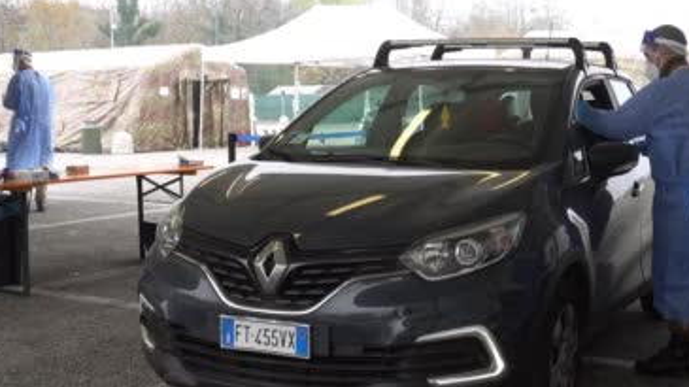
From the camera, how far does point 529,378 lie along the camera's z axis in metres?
3.48

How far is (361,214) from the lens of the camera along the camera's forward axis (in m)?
3.54

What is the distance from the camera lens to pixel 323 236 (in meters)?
3.44

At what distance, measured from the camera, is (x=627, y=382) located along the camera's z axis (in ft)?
15.1

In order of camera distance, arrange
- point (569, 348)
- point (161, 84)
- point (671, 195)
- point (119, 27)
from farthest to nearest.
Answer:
point (119, 27) > point (161, 84) > point (671, 195) > point (569, 348)

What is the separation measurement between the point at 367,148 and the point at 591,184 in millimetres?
1029

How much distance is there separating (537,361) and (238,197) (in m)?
1.33

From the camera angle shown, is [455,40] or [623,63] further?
[623,63]

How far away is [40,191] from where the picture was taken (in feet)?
38.8

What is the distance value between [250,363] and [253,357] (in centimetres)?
3

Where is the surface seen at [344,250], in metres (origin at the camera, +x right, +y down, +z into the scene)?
(0.00, 0.20, 3.40)

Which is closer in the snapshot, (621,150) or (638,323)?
(621,150)

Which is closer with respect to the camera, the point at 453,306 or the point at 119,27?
the point at 453,306

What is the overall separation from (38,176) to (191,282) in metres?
3.93

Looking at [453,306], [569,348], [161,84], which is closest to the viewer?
[453,306]

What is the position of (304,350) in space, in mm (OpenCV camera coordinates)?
(-138, 548, 3364)

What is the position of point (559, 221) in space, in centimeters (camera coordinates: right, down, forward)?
(85, 11, 376)

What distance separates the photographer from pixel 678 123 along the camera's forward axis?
453cm

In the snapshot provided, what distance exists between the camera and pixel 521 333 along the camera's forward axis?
340 cm

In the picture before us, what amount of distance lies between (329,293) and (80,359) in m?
2.36

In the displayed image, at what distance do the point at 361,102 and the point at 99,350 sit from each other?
6.66ft

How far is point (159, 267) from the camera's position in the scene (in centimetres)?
382

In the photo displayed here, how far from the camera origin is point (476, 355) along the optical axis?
3327 millimetres
